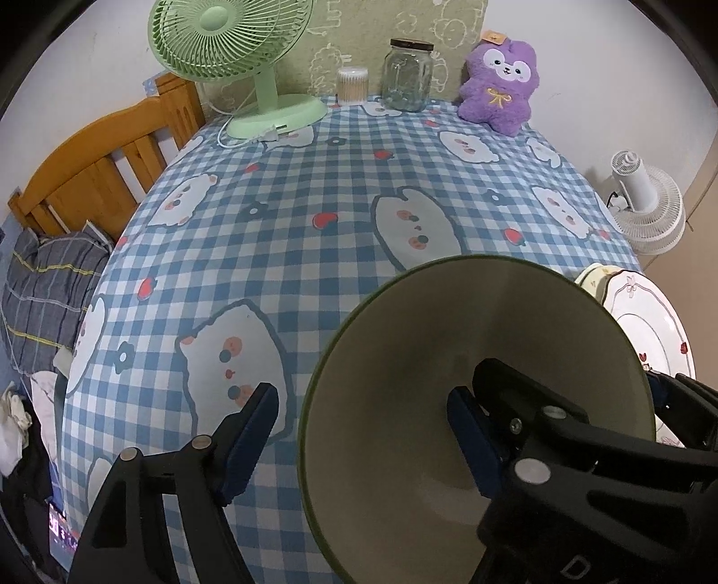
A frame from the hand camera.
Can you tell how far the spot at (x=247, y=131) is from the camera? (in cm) 32.7 cm
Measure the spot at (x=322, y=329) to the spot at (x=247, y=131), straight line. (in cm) 35.4 cm
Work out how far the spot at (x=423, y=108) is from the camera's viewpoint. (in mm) 389 mm
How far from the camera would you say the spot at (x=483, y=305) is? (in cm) 10.3 cm
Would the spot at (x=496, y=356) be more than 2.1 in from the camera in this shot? yes
